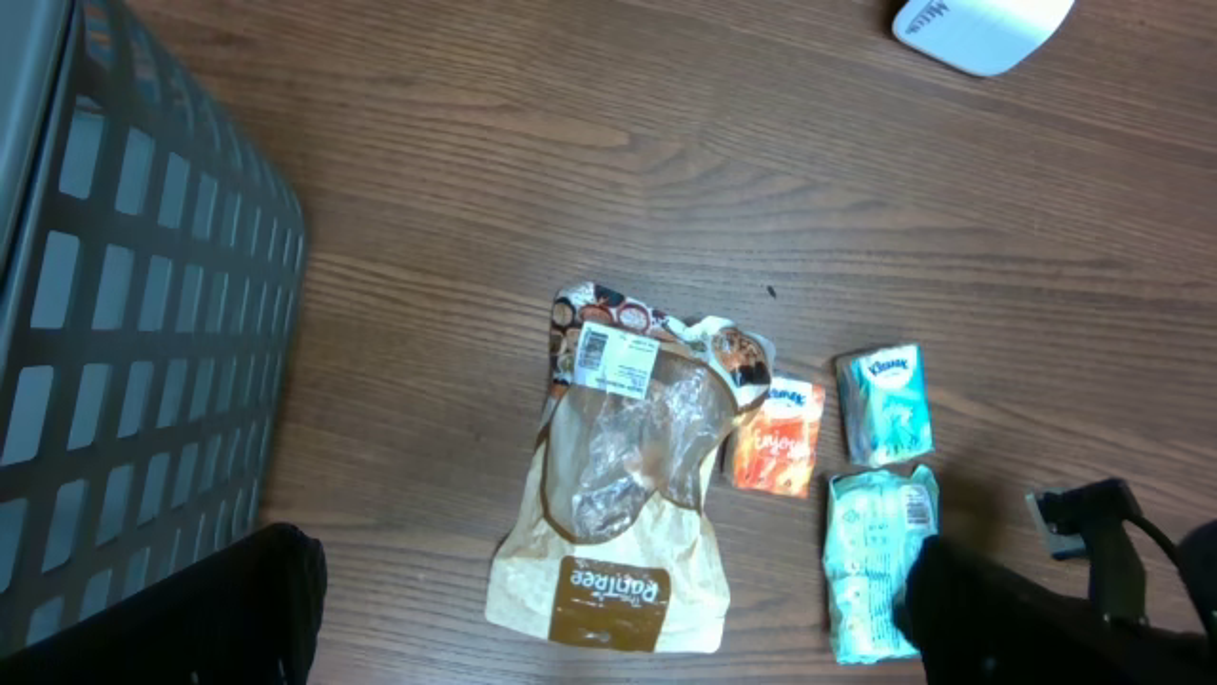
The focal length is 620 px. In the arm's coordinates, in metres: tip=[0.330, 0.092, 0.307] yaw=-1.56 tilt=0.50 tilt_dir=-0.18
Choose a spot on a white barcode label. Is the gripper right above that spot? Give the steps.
White barcode label: at (615, 358)
Where the gripper would land: (559, 414)
Offset right in the picture ≈ 0.033 m
Offset up in the picture ≈ 0.036 m
Picture right, in the arm's axes = (cos(yaw), sin(yaw)) = (cos(-1.56), sin(-1.56)) = (0.011, -1.000)
Picture up, in the arm's axes = (-sin(yaw), cos(yaw)) = (1.000, 0.011)
Move = offset right * picture right + offset up * picture up = 0.033 * (0.011, -1.000) + 0.036 * (1.000, 0.011) = (0.036, -0.033) m
Goal = tip + move = (0.330, 0.092) + (0.036, -0.033) = (0.366, 0.059) m
Distance to move = sqrt(0.036^2 + (-0.033)^2) = 0.049 m
Lined up (within 0.02 m)? 0.049 >= 0.02, so no
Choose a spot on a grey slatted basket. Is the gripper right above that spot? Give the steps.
Grey slatted basket: at (154, 244)
Where the gripper would land: (559, 414)
Offset right in the picture ≈ -0.143 m
Offset up in the picture ≈ 0.070 m
Picture right, in the arm's axes = (cos(yaw), sin(yaw)) = (cos(-1.56), sin(-1.56)) = (0.011, -1.000)
Picture up, in the arm's axes = (-sin(yaw), cos(yaw)) = (1.000, 0.011)
Move = offset right * picture right + offset up * picture up = -0.143 * (0.011, -1.000) + 0.070 * (1.000, 0.011) = (0.068, 0.144) m
Goal = tip + move = (0.330, 0.092) + (0.068, 0.144) = (0.398, 0.236) m
Distance to move = sqrt(0.068^2 + 0.144^2) = 0.159 m
Lined up (within 0.02 m)? 0.159 >= 0.02, so no
